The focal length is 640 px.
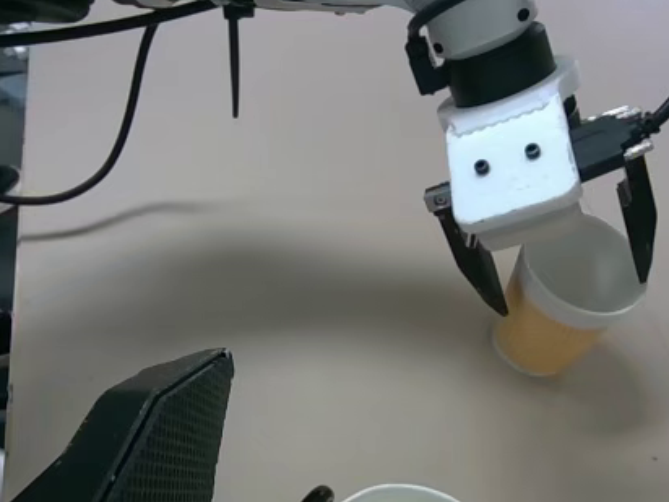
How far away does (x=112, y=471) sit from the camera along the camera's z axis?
67mm

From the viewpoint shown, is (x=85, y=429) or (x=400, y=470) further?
(x=400, y=470)

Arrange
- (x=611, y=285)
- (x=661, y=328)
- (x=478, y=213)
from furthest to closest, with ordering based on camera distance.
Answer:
(x=661, y=328) > (x=611, y=285) > (x=478, y=213)

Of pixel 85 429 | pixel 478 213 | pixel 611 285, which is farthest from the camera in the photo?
pixel 611 285

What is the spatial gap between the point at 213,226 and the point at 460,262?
175 millimetres

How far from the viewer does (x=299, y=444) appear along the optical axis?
1.127ft

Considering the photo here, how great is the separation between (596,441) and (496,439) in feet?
0.204

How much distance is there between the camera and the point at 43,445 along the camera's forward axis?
0.334 meters

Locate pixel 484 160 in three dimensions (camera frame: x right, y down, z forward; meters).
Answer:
(0.058, -0.035, 0.246)

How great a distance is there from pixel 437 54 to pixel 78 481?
0.246m

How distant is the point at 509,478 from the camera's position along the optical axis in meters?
0.341

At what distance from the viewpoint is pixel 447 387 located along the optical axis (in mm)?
372

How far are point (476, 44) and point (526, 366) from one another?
0.199m

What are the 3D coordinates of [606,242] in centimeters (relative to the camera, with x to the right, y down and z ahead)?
(14.9, -0.4, 34.0)

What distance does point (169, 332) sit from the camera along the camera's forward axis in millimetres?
379

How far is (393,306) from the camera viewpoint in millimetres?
403

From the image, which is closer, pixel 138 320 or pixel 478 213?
pixel 478 213

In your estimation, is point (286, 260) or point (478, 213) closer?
point (478, 213)

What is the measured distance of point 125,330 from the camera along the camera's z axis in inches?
14.87

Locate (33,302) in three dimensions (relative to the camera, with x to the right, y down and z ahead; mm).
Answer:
(-173, 31, 383)

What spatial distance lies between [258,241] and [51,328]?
0.434ft

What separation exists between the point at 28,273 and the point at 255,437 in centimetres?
17.1

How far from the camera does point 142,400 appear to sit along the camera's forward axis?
0.078m
